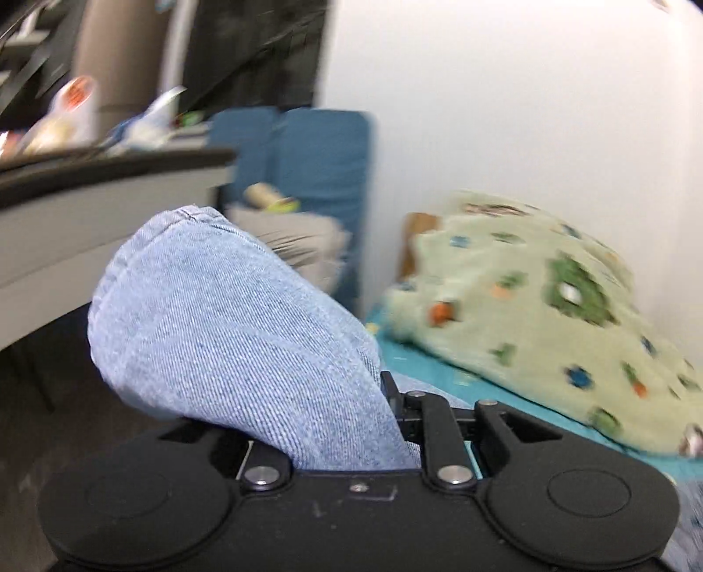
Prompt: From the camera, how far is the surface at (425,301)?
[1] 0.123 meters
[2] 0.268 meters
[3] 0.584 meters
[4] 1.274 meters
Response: [3] 0.584 meters

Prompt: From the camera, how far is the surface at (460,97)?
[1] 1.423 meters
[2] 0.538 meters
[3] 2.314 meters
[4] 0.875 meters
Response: [4] 0.875 meters

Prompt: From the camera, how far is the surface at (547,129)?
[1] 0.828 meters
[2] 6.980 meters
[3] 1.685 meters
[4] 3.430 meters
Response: [1] 0.828 meters

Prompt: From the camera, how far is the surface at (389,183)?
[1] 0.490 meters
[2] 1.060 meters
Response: [2] 1.060 meters

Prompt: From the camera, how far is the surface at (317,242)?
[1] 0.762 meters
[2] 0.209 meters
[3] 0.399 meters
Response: [1] 0.762 meters

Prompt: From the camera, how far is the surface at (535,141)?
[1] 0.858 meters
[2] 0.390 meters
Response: [1] 0.858 meters

